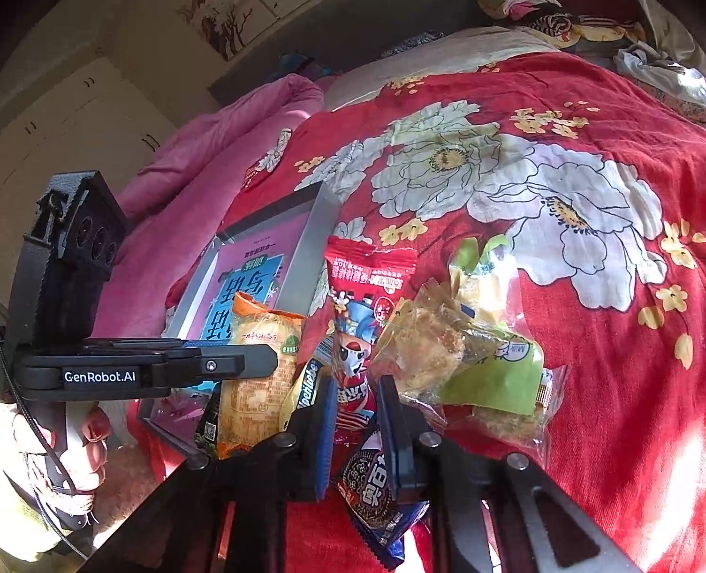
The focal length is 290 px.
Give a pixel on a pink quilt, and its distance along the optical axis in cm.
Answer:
(211,146), 71.3 cm

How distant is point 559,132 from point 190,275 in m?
0.522

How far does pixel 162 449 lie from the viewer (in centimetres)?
24.8

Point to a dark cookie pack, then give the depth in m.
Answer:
(371, 497), 0.109 m

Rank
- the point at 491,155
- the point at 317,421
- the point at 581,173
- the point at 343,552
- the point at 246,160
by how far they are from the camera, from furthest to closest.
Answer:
the point at 246,160, the point at 491,155, the point at 581,173, the point at 343,552, the point at 317,421

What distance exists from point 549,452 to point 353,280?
0.117 m

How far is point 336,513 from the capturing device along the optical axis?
0.127 metres

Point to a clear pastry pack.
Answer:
(432,343)

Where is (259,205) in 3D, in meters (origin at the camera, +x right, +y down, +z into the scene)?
(-0.156, -0.137, 0.453)

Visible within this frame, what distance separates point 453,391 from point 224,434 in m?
0.134

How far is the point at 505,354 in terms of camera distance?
0.368 feet

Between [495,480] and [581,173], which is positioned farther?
[581,173]

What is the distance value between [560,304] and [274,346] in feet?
0.533

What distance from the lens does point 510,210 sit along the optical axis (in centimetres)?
16.2

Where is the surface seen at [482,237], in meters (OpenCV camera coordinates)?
(0.081, -0.032, 0.168)

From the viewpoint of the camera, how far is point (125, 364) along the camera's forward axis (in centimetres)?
7.9

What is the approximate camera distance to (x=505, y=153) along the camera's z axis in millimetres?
197

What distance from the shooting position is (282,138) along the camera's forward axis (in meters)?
0.640

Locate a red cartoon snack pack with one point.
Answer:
(361, 305)

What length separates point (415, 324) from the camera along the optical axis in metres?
0.139

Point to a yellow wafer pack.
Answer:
[305,395]

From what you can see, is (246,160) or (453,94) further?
(246,160)

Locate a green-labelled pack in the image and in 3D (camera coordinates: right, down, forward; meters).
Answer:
(497, 380), at (0.062, 0.040, 0.108)
